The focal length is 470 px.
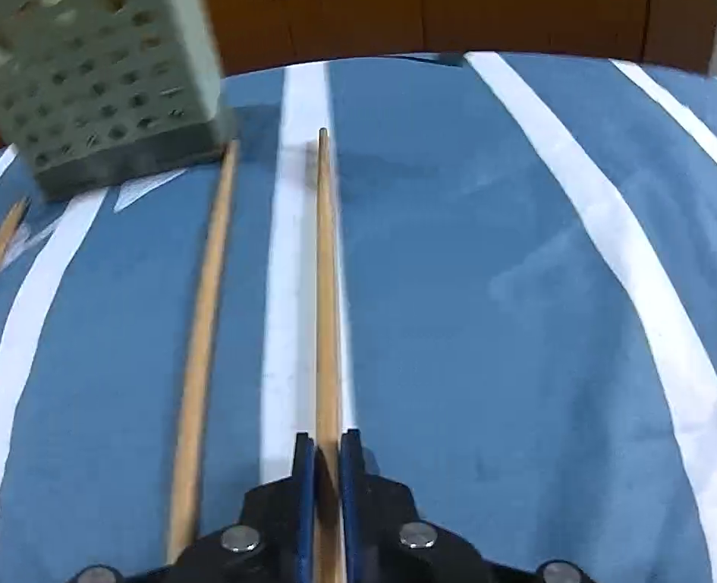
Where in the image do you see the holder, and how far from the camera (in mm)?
(87,51), 180 mm

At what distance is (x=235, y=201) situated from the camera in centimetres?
21.4

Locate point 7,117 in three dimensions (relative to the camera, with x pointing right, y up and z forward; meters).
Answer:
(-0.195, 0.105, 0.196)

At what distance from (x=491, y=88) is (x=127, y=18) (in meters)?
0.218

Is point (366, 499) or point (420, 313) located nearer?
point (366, 499)

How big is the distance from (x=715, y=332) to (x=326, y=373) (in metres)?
0.150

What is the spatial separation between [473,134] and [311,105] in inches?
4.04

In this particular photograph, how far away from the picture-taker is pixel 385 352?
0.496ft

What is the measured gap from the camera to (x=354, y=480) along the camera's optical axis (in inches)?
3.78

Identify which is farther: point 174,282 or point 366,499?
point 174,282

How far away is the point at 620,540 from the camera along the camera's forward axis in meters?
0.102

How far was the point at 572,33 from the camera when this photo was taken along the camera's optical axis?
1232 mm

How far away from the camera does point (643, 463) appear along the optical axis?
115 millimetres

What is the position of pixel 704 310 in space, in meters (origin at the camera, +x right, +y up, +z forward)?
(0.138, -0.004, 0.148)

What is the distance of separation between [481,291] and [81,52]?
0.711ft

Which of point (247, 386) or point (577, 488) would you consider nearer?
point (577, 488)

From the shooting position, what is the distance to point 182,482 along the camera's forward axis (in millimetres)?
123

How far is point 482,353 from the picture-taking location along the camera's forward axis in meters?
0.147
